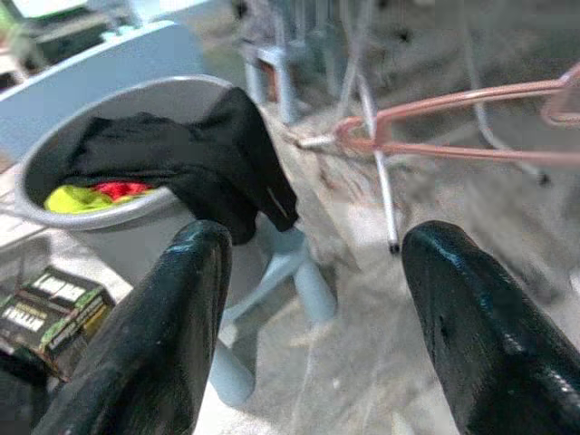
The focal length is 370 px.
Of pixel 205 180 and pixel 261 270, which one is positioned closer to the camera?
pixel 205 180

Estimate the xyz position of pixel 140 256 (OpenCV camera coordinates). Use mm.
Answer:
(-188, 50, 451)

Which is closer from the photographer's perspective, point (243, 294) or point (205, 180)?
point (205, 180)

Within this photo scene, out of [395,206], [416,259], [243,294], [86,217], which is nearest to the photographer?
[416,259]

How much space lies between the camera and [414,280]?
0.097 m

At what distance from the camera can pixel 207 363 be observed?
82mm

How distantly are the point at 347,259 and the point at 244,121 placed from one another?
0.613 meters

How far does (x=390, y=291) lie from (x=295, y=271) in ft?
0.955

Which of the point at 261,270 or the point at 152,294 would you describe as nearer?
the point at 152,294

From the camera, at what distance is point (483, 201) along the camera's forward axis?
3.446ft

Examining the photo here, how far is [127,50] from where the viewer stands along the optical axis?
604 millimetres

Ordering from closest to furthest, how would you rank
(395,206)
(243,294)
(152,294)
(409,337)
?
(152,294) → (243,294) → (409,337) → (395,206)

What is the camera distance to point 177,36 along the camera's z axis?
64.3cm

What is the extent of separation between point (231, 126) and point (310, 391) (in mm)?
592

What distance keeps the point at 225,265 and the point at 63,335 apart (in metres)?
0.927

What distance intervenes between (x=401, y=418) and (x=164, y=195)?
25.11 inches

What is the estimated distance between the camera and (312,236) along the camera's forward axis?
1.065 m

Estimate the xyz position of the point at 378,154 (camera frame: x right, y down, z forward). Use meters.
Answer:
(0.232, -0.170, 0.999)

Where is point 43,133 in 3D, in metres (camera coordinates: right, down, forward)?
(-0.393, -0.131, 0.570)

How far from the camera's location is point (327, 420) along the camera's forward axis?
0.736m

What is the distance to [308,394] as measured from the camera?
0.775 metres

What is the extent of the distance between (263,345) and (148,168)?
1.881 feet

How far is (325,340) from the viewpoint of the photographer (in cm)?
84.8
